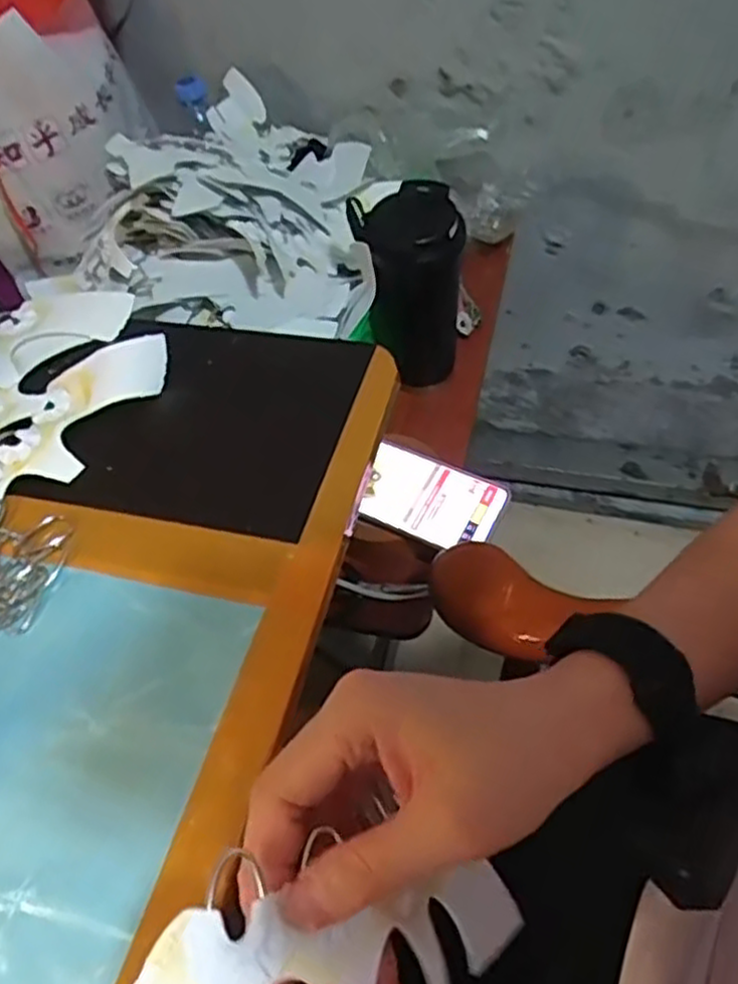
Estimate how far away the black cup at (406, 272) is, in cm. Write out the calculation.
Opposite edges: (406, 181), (415, 388)
Actual size ≈ 20.3 cm
Size in the image = √((415 − 406)² + (388 − 181)²) = 207 px
Focal length ≈ 740 px
Depth = focal length × actual size / size in the image = 740 × 20.3 / 207 = 72.6 cm
